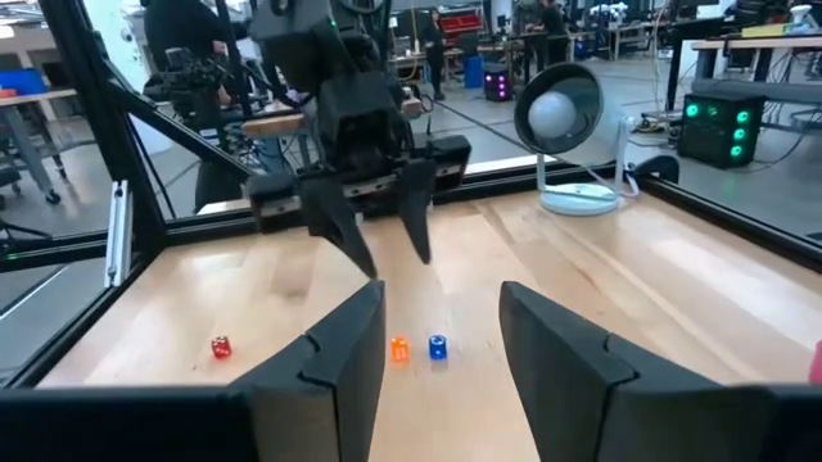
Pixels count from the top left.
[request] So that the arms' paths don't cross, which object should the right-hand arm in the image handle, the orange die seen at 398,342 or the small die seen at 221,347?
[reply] The orange die.
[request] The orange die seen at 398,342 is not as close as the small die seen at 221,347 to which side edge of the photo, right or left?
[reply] Left.
